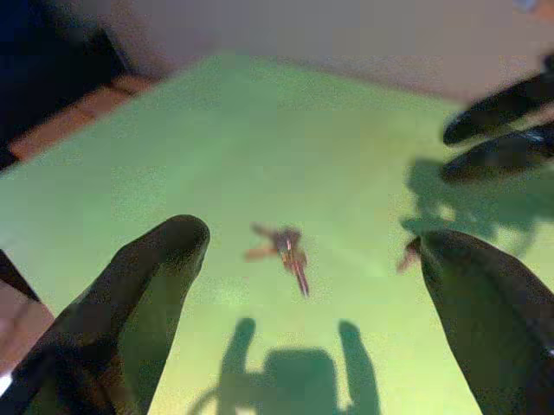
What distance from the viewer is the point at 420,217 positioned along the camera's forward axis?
0.313 metres

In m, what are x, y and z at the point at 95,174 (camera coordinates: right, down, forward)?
(-0.224, -0.047, 0.426)

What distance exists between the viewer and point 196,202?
36.2 cm

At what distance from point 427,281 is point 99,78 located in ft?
3.151

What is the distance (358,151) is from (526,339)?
335 millimetres

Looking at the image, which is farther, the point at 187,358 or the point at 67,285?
the point at 67,285

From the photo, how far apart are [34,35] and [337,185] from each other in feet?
3.035

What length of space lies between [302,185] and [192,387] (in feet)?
0.673

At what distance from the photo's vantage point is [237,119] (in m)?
0.458

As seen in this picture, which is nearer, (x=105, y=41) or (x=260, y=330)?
(x=260, y=330)

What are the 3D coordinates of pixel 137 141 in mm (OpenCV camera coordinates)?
(-187, -94, 460)

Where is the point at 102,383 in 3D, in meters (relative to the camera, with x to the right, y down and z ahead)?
(-0.029, 0.028, 0.057)

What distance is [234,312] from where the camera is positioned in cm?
27.6

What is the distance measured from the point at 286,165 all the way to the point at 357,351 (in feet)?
0.676

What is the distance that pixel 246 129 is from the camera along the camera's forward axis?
0.440 meters

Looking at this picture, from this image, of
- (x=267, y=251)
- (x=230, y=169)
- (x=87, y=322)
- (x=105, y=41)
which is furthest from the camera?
(x=105, y=41)

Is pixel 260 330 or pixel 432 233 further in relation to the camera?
pixel 260 330

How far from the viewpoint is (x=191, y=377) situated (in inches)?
9.75

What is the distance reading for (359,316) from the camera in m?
0.263

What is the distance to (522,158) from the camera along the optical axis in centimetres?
19.9

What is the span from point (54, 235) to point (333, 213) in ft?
0.945

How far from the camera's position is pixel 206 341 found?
26.3 cm

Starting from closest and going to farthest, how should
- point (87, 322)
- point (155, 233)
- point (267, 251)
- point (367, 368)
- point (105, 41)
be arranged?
point (87, 322) < point (155, 233) < point (367, 368) < point (267, 251) < point (105, 41)
